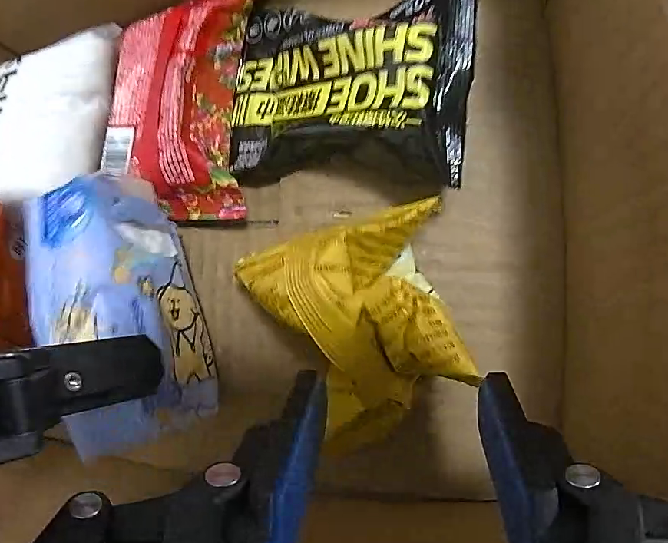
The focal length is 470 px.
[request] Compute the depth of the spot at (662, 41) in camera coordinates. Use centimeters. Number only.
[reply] 8.0
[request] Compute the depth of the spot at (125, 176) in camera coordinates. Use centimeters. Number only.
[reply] 17.6
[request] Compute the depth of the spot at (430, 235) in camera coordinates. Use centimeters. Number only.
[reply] 18.4
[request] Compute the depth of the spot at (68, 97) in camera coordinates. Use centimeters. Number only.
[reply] 18.8
